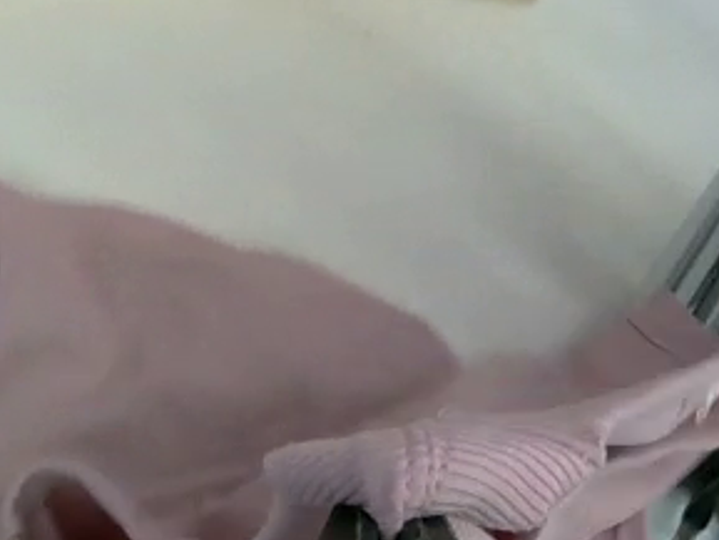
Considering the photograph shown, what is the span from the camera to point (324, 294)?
0.438 m

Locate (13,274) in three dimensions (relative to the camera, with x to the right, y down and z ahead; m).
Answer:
(-0.139, 0.003, 0.402)

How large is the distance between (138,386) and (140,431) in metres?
0.019

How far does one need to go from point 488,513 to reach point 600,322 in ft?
1.165

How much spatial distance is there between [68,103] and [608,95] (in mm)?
281

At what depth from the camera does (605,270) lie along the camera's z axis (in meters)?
0.490

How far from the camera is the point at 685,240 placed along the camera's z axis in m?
0.513

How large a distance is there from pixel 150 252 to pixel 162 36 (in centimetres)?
11.3

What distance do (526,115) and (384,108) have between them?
3.08 inches

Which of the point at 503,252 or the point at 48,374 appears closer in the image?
the point at 48,374

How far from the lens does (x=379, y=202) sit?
468 mm

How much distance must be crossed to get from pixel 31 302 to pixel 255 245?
98mm

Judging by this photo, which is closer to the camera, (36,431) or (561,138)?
(36,431)

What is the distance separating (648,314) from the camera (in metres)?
0.474

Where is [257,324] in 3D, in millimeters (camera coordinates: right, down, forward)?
(-44, 24, 423)

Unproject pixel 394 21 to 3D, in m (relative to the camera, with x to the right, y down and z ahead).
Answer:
(0.018, -0.126, 0.517)

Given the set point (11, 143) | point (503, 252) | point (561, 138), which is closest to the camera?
point (11, 143)

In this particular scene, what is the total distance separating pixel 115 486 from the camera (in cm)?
34.8

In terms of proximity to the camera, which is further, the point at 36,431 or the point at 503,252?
the point at 503,252

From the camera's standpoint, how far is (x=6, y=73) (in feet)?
1.452

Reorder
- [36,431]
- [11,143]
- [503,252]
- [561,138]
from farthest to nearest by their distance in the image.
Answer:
[561,138]
[503,252]
[11,143]
[36,431]

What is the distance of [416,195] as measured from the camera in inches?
18.73

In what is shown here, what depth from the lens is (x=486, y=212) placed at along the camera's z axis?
0.483 meters
